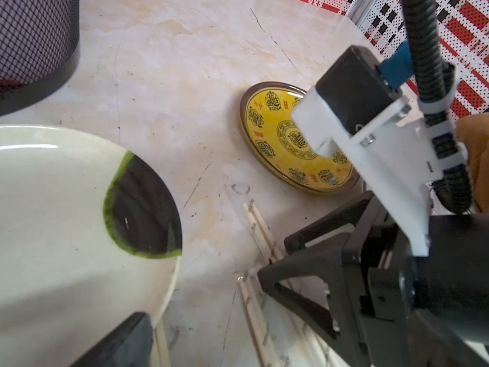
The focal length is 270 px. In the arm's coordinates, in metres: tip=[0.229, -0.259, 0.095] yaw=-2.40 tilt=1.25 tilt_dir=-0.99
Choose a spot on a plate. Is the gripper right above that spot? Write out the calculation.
Plate: pixel (275, 139)
Where the gripper would land: (214, 366)
Offset right in the picture ≈ 0.034 m
Offset up in the picture ≈ 0.191 m
Picture right, in the arm's axes = (cos(yaw), sin(yaw)) = (cos(-2.40), sin(-2.40)) = (-0.737, -0.675)
Picture up, in the arm's axes = (-sin(yaw), cos(yaw)) = (0.675, -0.737)
Move = offset right × picture right + offset up × picture up = 0.034 × (-0.737, -0.675) + 0.191 × (0.675, -0.737) = (0.104, -0.164) m
Target = tip + move = (0.229, -0.259) + (0.104, -0.164) = (0.333, -0.423) m
Length of the move = √(0.104² + (-0.164)²) = 0.194 m
Lined up (within 0.02 m)? 0.194 ≥ 0.02, so no
